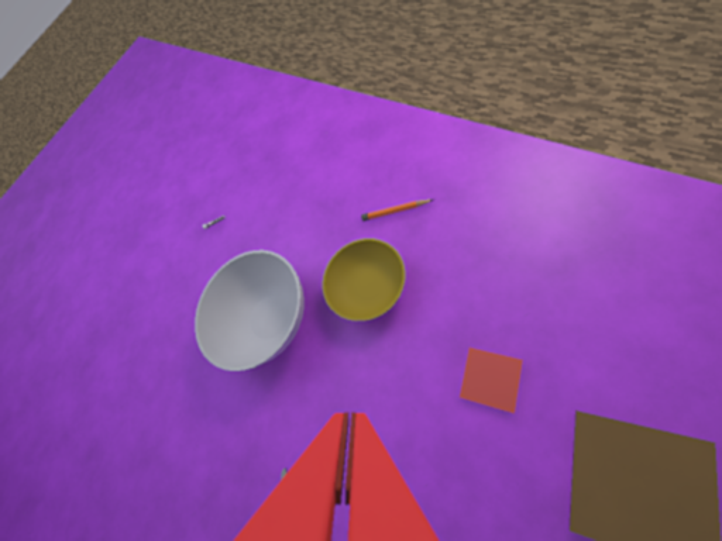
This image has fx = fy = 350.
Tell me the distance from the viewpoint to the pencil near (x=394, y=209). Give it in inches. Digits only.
17.2

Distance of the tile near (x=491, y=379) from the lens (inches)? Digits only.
13.2

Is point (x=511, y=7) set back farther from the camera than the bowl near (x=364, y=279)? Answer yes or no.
Yes.

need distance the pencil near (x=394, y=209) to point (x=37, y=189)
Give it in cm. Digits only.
87.3

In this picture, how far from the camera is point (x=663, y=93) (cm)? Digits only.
101.7

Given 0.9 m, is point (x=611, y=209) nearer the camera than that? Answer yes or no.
Yes.

